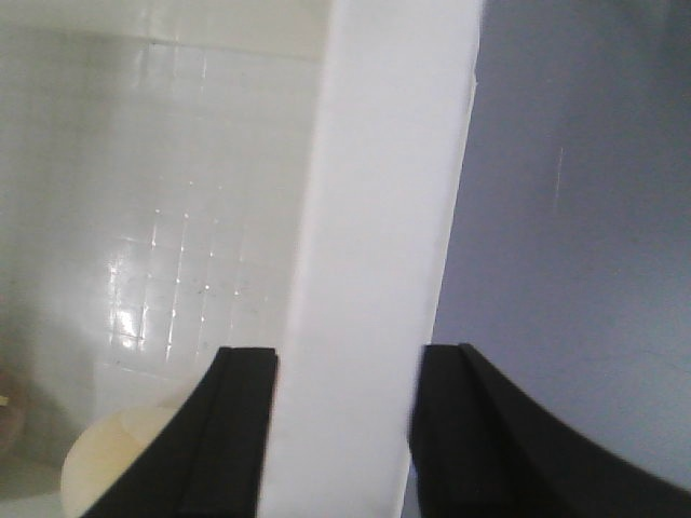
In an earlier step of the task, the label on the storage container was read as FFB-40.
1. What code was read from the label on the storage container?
The code read from the label was FFB-40.
2. How much farther from the viewer is the spot at pixel (261, 340) than the spot near (346, 367), in mm?
Roughly 198 millimetres.
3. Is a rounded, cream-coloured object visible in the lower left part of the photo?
Yes, it is visible.
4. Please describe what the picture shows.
The picture shows two dark gripper fingers on either side of a long, pale, blurred form, with a light surface bearing rows of small marks to the left and a plain blue-grey area to the right.
5. How much distance lies between the spot at pixel (460, 459) and the spot near (346, 367), point to point, in mm?
The distance is about 36 millimetres.
6. Is the separation between the spot at pixel (17, 27) and the camera under 620 millimetres? Write 1 for yes and 0 for no.
1
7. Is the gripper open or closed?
The gripper is open, with a gap between its two fingers.
